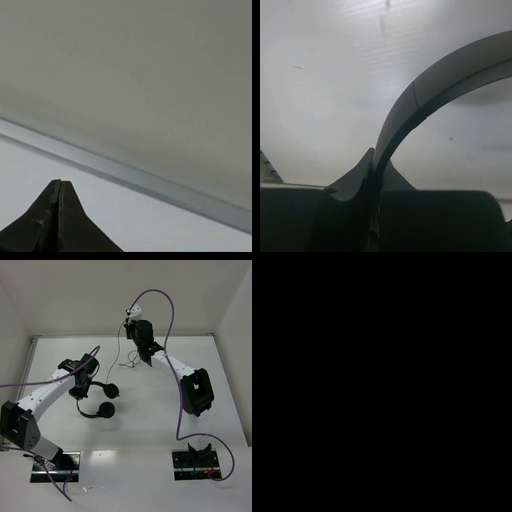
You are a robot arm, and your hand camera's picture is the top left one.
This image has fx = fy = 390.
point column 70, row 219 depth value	10.1 cm
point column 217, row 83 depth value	35.3 cm
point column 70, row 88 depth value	41.3 cm
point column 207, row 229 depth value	43.9 cm
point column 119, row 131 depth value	44.7 cm
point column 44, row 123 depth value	47.3 cm
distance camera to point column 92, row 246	8.3 cm
